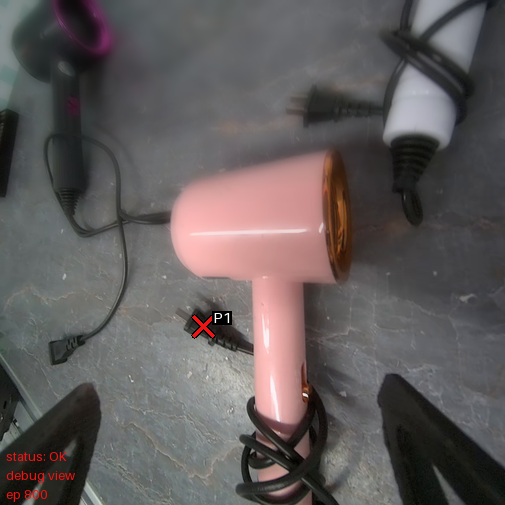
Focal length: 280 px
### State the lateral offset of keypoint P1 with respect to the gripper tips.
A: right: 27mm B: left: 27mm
B

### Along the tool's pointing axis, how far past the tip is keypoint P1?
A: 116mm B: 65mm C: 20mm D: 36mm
A

